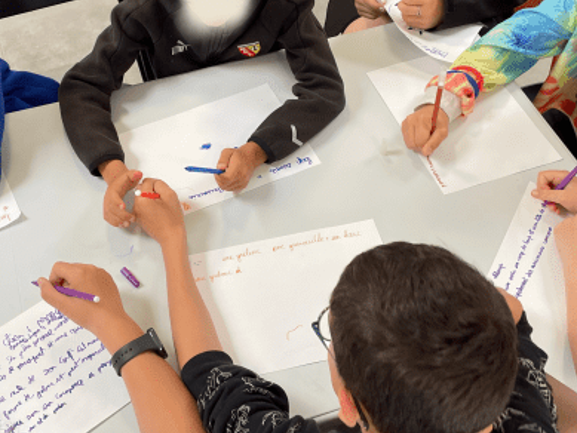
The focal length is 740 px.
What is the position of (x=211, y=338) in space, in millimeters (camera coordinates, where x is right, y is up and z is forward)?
(-104, -162, 1003)

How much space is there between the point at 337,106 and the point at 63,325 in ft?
1.86

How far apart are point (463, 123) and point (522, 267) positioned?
11.6 inches

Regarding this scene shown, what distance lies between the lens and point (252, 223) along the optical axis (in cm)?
114

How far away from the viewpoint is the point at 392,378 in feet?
2.38

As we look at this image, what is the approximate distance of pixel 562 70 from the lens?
4.79ft

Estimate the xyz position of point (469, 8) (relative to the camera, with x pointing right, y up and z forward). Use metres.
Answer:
(0.36, 0.41, 1.45)

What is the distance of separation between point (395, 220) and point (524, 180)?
227mm

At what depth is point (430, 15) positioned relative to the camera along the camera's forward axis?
1.41 meters

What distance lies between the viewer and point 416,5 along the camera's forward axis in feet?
4.60

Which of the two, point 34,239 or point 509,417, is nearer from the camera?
point 509,417

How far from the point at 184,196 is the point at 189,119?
166mm

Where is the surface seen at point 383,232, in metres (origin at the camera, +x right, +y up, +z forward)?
(0.14, -0.02, 1.13)

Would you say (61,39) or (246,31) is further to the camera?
(61,39)

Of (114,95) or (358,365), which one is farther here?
(114,95)

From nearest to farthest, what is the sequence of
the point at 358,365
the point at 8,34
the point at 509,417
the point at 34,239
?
the point at 358,365
the point at 509,417
the point at 34,239
the point at 8,34

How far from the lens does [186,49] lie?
4.64 ft

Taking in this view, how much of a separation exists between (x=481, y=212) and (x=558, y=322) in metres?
0.20

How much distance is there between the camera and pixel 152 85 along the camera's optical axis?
132 cm

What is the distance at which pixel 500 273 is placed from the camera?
3.60 feet

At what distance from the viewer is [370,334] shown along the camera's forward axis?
735 millimetres

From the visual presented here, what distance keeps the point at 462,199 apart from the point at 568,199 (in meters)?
0.15

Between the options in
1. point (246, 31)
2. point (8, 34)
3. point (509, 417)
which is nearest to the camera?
point (509, 417)
